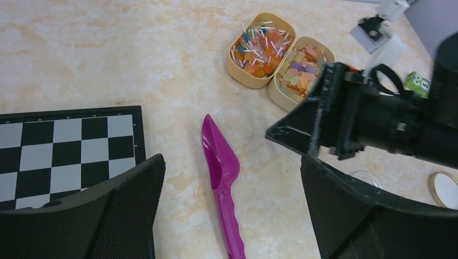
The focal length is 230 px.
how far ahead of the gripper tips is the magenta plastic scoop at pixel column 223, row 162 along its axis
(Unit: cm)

10.6 cm or so.

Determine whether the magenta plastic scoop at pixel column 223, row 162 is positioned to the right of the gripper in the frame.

No

